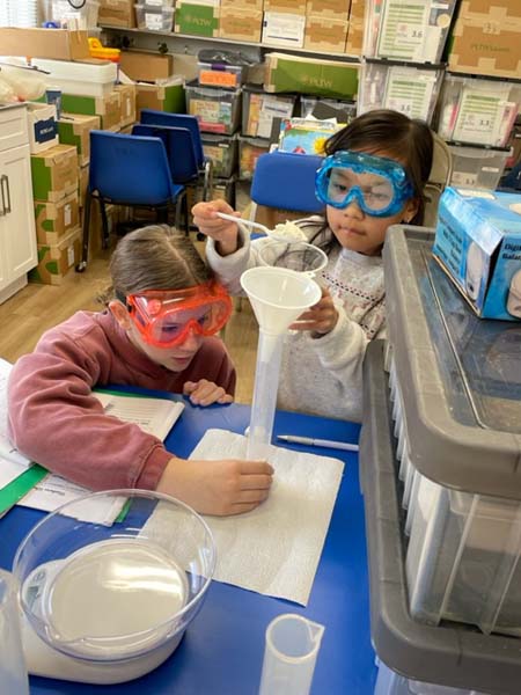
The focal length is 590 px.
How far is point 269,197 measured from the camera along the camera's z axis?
2.58 metres

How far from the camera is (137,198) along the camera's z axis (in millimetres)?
3592

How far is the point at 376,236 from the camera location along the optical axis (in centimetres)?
118

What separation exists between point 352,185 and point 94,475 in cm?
70

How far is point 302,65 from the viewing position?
14.1ft

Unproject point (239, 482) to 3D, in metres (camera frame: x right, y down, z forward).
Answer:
(-0.03, 0.18, 0.78)

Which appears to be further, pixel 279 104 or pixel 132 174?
pixel 279 104

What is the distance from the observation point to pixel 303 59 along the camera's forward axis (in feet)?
14.2

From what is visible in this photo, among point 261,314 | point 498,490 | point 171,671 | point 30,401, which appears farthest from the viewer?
point 30,401

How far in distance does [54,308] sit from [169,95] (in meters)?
2.34

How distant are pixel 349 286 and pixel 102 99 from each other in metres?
3.19

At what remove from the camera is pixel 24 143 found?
10.2 ft

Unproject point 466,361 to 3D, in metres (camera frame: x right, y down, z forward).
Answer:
(0.17, 0.01, 0.48)

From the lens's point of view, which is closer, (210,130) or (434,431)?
(434,431)

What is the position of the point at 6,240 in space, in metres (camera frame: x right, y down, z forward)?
(-1.32, -0.55, 3.06)

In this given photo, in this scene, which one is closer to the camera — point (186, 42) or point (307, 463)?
point (307, 463)

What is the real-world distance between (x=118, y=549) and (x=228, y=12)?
15.7ft

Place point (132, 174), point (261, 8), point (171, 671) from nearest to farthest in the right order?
1. point (171, 671)
2. point (132, 174)
3. point (261, 8)

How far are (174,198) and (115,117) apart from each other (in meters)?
0.89

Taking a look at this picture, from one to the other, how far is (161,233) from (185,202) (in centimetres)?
346

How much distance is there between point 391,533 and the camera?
1.69 ft

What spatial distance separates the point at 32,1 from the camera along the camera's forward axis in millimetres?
4348

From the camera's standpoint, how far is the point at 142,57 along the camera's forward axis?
4859 mm
